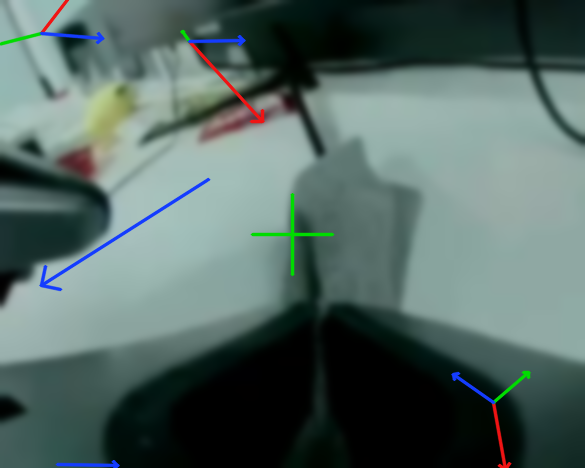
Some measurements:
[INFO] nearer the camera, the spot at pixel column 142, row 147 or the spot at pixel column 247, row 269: the spot at pixel column 247, row 269
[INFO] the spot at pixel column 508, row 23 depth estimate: 226 mm
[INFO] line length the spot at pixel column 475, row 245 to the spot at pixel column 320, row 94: 264 mm
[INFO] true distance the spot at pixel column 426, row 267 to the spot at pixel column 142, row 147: 381 mm
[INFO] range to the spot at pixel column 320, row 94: 354 mm
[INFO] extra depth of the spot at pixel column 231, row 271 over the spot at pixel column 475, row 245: 48 mm
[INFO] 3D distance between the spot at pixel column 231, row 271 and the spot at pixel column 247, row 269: 10 mm
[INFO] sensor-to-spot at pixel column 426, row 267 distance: 160 mm
